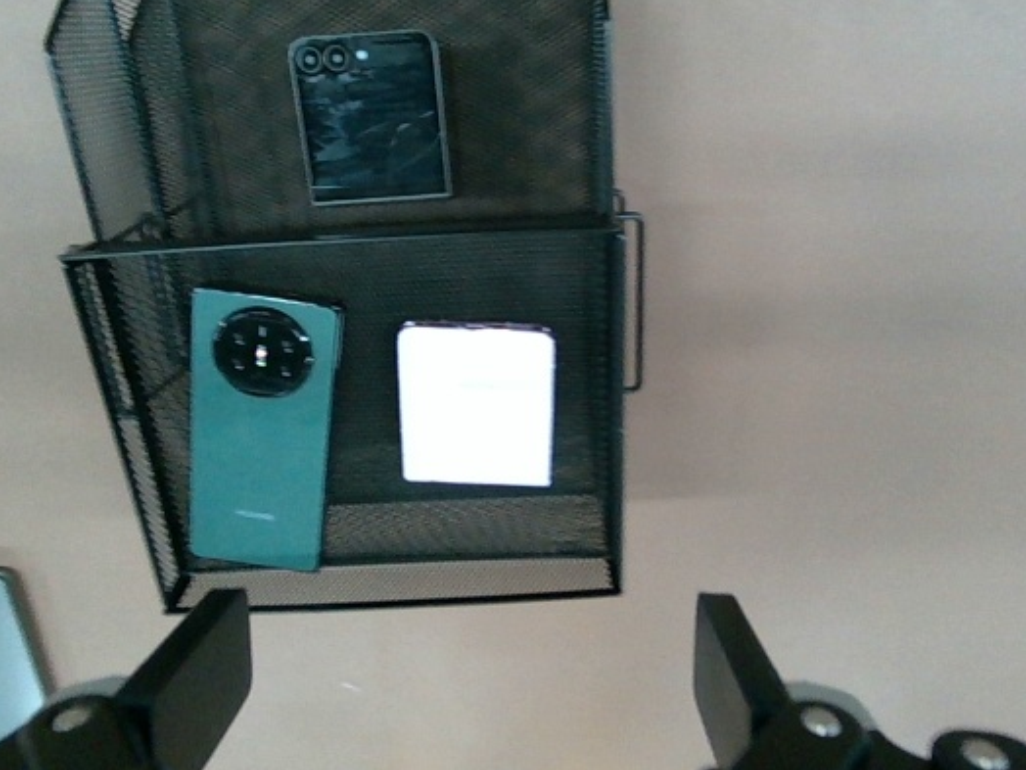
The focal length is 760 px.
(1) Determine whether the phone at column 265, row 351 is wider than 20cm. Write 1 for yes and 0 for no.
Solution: 0
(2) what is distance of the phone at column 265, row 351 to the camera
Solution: About 36.5cm.
